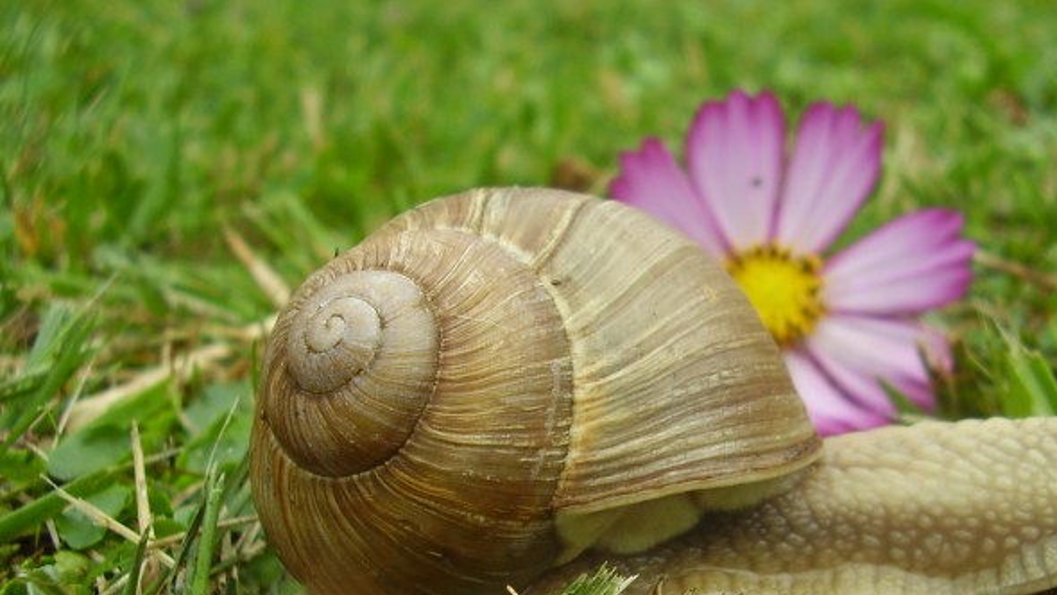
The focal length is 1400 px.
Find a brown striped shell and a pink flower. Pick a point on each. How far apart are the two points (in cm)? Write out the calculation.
Brown striped shell: pixel (506, 404), depth ≈ 10.4 cm
Pink flower: pixel (794, 244), depth ≈ 13.6 cm
Difference across the image ≈ 2.9 cm
Depth difference = 13.6 − 10.4 = 3.2 cm
Straight-line distance = √(difference across the image² + depth difference²) = √(2.9² + 3.2²) = 4.3 cm
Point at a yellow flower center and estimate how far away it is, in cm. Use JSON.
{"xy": [782, 289], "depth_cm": 13.3}
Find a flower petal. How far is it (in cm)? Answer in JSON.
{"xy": [739, 163], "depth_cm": 13.4}
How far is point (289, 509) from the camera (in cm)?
10.6
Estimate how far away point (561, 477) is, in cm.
10.5
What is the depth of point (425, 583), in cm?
10.5
